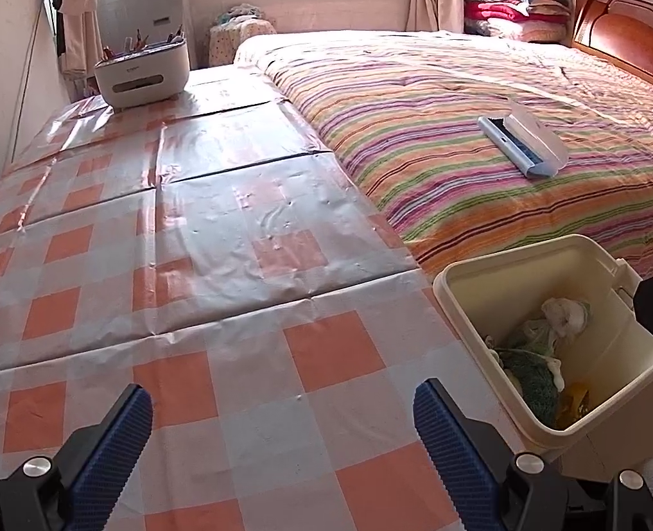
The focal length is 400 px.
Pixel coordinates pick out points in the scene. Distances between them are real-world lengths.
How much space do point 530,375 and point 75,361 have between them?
0.369 meters

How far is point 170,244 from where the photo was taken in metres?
0.361

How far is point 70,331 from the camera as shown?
10.81 inches

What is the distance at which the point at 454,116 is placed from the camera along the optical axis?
59.3cm

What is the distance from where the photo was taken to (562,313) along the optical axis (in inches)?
14.25

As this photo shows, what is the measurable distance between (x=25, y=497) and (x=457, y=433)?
101 millimetres

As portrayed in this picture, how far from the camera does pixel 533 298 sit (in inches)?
14.83

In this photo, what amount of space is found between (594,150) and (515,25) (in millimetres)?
2074

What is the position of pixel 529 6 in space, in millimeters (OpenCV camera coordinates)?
(1307, -1595, 1820)

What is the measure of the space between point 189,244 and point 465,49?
49.55 inches

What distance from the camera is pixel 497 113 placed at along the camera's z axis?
0.620m

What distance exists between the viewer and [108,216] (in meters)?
0.408

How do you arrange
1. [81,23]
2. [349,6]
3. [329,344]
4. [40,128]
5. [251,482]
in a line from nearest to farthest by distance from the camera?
[251,482] < [329,344] < [40,128] < [81,23] < [349,6]

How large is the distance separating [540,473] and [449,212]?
358 millimetres

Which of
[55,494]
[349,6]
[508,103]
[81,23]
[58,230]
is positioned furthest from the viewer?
[349,6]

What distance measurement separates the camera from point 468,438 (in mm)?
86

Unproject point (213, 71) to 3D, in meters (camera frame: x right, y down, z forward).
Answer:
(-0.283, -0.512, 0.915)

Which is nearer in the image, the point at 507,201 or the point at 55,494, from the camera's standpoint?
the point at 55,494

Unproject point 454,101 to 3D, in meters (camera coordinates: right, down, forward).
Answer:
(0.241, -0.300, 0.658)

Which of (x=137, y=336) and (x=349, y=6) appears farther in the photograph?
(x=349, y=6)

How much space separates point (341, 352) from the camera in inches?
10.48

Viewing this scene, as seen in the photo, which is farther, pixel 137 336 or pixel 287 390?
pixel 137 336

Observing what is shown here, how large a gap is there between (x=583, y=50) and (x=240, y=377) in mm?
2648
